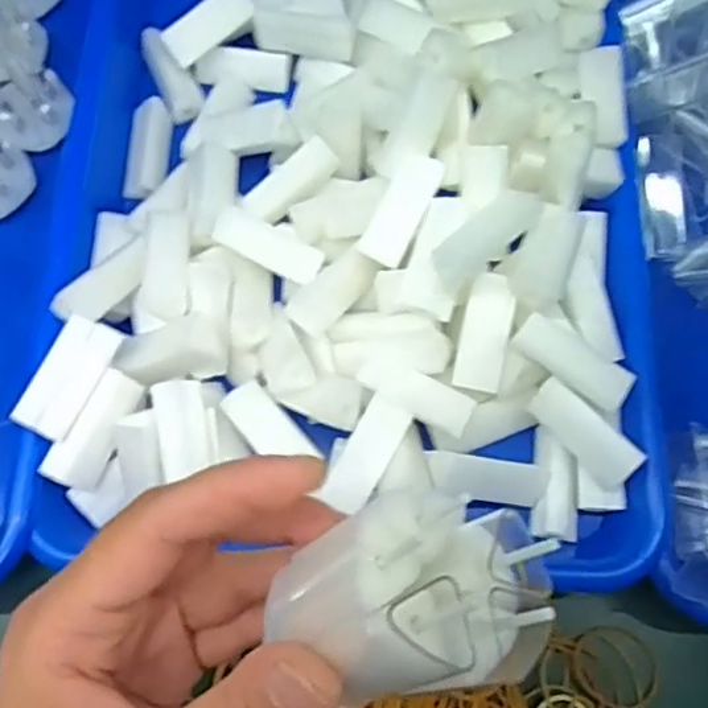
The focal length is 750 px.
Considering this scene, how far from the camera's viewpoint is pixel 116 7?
36.2 centimetres

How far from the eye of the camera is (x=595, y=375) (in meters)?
0.28

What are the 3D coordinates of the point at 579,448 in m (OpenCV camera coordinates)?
(0.087, 0.036, 0.290)

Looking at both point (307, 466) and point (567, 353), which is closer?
point (307, 466)

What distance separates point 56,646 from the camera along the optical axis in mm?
176

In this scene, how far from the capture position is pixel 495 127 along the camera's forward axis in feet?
0.97

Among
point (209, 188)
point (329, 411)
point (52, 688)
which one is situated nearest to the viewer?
point (52, 688)

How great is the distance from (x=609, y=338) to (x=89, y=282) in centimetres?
20.8

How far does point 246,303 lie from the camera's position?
0.30 meters

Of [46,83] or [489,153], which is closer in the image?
[489,153]

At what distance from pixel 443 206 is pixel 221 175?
10.2cm

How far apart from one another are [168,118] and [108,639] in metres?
0.25

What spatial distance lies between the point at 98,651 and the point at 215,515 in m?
0.04

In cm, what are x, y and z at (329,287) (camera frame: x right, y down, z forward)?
(-1.0, -2.7, 30.4)

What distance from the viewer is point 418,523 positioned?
0.548 ft

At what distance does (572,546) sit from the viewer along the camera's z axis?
0.988ft

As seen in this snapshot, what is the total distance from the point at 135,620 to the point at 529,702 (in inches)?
6.51

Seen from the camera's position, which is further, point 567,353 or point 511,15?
point 511,15

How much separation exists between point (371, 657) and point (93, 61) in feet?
0.97

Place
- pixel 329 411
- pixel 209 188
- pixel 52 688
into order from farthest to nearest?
pixel 209 188
pixel 329 411
pixel 52 688

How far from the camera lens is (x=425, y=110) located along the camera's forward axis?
11.97 inches

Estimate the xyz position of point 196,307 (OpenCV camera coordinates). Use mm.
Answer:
(-63, -19, 298)

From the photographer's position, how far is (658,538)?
0.914ft
